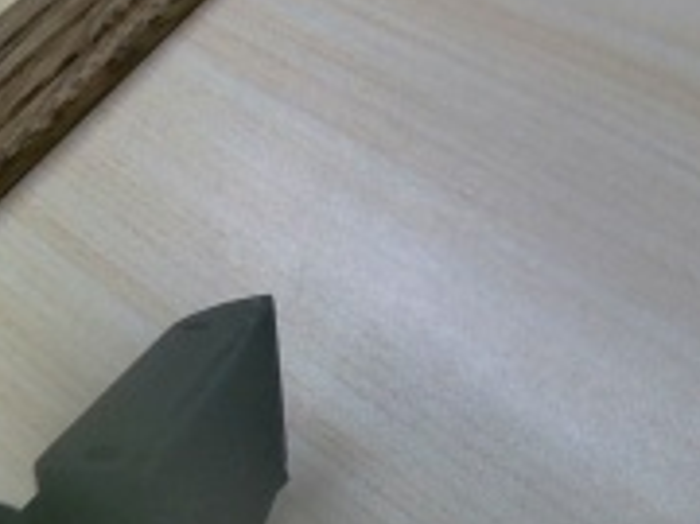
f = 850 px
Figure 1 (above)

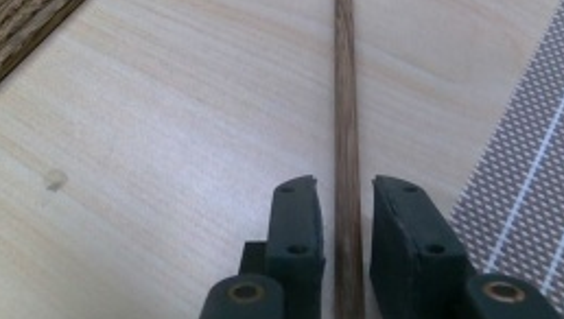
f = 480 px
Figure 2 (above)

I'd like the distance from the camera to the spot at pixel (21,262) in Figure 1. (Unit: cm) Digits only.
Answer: 13.5
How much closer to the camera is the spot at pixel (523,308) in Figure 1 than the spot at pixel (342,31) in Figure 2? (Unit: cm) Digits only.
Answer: 2.9
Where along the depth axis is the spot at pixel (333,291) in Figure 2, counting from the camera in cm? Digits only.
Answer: 9.0
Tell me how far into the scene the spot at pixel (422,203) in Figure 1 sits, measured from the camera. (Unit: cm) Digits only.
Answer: 12.5
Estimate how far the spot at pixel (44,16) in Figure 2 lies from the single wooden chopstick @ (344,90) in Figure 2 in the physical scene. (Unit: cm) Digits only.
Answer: 9.4
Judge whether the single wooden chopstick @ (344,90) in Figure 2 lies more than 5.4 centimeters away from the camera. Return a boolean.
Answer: True
